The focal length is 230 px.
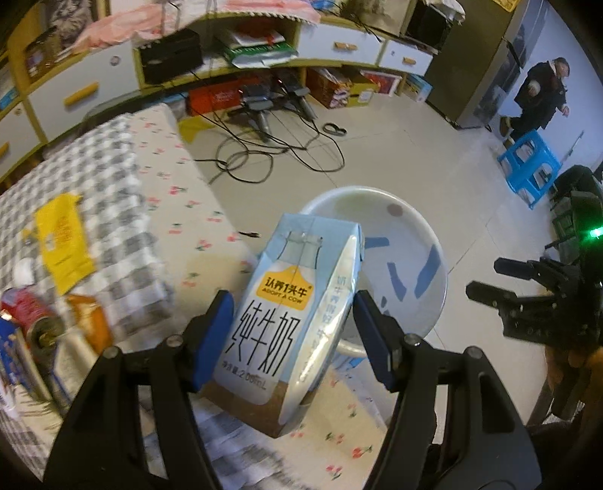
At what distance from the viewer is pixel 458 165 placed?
2.957 ft

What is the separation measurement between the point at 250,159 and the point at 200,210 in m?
0.500

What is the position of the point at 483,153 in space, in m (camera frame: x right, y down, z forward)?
(1.292, -0.561, 1.091)

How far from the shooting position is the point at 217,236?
19.7 centimetres

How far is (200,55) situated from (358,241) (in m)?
0.760

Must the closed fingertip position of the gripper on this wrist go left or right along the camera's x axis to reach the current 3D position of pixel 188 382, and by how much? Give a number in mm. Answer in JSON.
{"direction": "left", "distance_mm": 32}

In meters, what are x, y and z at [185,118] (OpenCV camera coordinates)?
(-0.386, -0.429, 0.695)

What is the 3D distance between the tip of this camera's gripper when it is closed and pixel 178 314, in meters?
0.093

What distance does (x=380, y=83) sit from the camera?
100.6cm

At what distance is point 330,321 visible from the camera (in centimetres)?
9.6

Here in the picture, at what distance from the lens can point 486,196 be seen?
0.841m

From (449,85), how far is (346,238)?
166.8 cm

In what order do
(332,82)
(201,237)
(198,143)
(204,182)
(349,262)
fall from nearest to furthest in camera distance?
1. (349,262)
2. (201,237)
3. (204,182)
4. (198,143)
5. (332,82)

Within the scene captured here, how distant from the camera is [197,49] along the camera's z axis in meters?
0.489

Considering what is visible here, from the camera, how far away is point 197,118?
706 millimetres

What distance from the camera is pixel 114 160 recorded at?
21.3cm

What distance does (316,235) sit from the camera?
0.401 ft

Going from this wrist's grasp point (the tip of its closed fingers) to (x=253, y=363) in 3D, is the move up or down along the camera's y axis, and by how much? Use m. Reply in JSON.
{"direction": "down", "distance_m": 0.020}

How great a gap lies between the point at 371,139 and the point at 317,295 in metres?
0.879

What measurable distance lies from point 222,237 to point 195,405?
0.466ft

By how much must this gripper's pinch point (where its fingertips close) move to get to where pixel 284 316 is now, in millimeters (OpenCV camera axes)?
(-3, 0, -32)

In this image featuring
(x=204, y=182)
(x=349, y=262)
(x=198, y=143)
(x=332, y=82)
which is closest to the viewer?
(x=349, y=262)

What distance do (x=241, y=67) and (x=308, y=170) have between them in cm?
41.1

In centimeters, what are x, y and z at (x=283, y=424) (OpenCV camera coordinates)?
(-0.4, 7.7, 7.2)

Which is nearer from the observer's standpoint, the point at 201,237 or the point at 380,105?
the point at 201,237

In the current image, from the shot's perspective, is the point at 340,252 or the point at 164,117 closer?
the point at 340,252

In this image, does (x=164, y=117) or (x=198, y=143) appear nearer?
(x=164, y=117)
